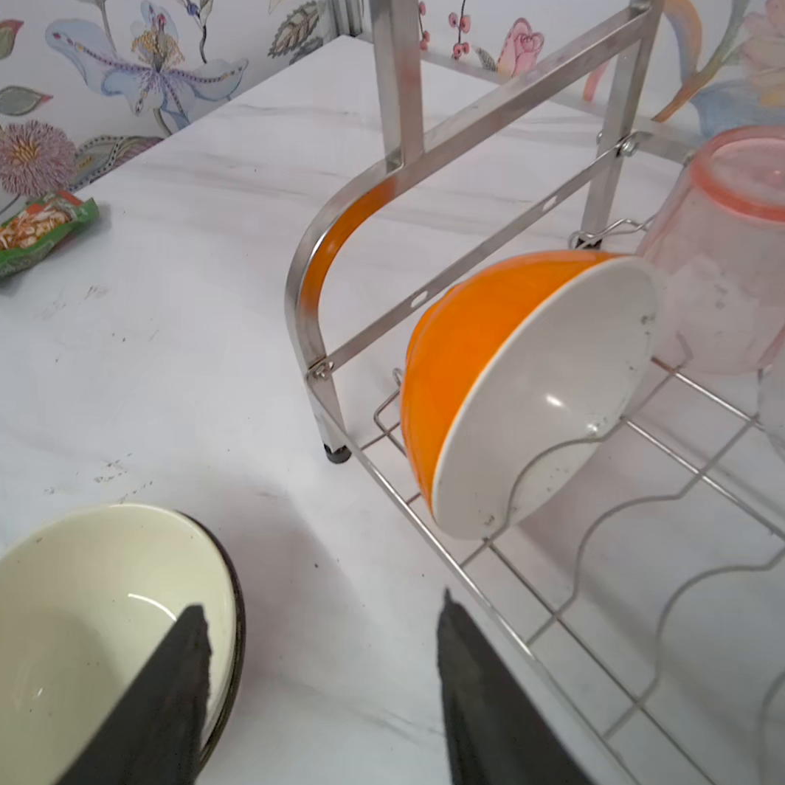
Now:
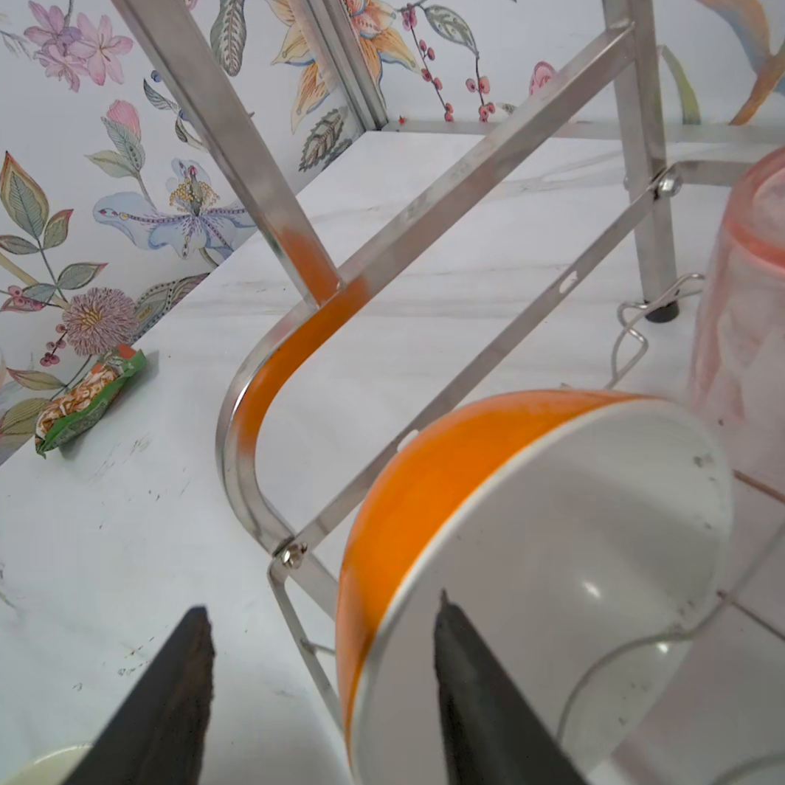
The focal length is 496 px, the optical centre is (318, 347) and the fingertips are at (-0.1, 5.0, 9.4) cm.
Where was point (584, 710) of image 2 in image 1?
[528, 481]
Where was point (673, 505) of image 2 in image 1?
[618, 349]
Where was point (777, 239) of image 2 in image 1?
[721, 183]
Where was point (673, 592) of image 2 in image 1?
[599, 409]
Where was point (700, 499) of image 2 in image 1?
[634, 348]
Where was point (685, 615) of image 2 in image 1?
[600, 427]
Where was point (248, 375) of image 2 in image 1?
[327, 221]
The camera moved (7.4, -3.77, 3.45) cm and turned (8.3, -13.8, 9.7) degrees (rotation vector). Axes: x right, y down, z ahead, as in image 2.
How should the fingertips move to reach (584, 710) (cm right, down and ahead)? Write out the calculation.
Match in image 1: (528, 481)
Lens distortion: small
With the camera's turn undone = (528, 481) rotated by (-8.3, 13.8, -9.7) degrees = (737, 533)
Shift in y = 533 − 710 = -177 px
Pixels from centre = 533 − 347 = 186 px
Depth = (focal length × move down − pixels from centre × move ahead) / shift = (496 × (-3.77) − 186 × 3.45) / (-177) = (-1869.92 − 641.7) / (-177) = -2511.62 / (-177) = 14.2 cm
Right of the camera ≈ 7.7 cm
Down from the camera ≈ 9.7 cm
From the fingertips = (right, down, depth) − fingertips = (7.7, 9.7, 14.2) − (-0.1, 5.0, 9.4) = (7.8, 4.7, 4.8) cm
If I closed now, would that point be between the fingertips? no
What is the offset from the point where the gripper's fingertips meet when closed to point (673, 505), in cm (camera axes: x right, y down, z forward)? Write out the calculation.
Match in image 1: (618, 349)
Lens distortion: small
With the camera's turn undone = (618, 349) rotated by (-8.3, 13.8, -9.7) degrees = (816, 356)
Shift in y = 356 − 505 = -149 px
Pixels from centre = 356 − 347 = 9 px
Depth = (focal length × move down − pixels from centre × move ahead) / shift = (496 × (-3.77) − 9 × 3.45) / (-149) = (-1869.92 − 31.05) / (-149) = -1900.97 / (-149) = 12.8 cm
Right of the camera ≈ 9.2 cm
Down from the camera ≈ 3.8 cm
From the fingertips = (right, down, depth) − fingertips = (9.2, 3.8, 12.8) − (-0.1, 5.0, 9.4) = (9.3, -1.2, 3.4) cm
If I closed now, would that point be between the fingertips? no
